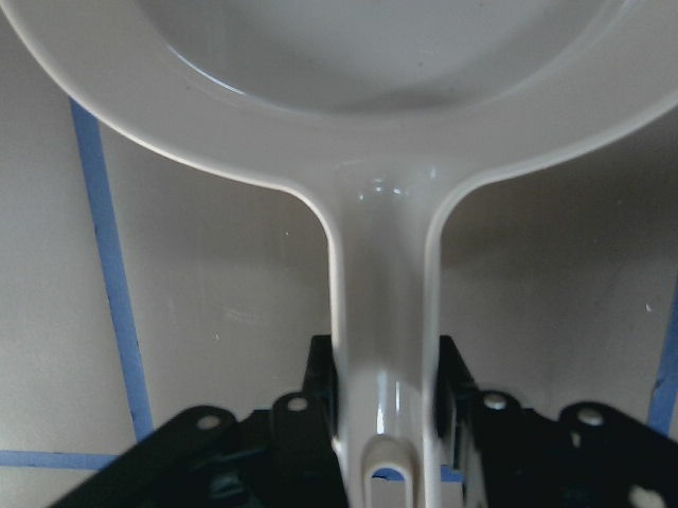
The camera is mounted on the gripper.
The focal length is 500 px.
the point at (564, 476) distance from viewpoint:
9.4cm
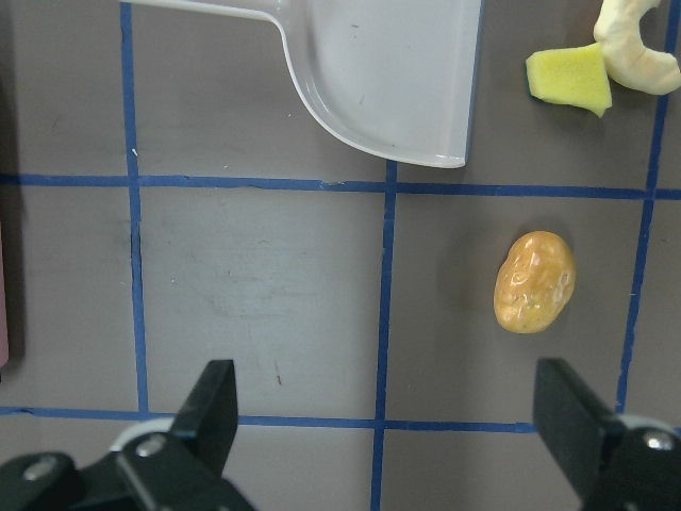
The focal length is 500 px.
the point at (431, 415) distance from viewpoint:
50.2cm
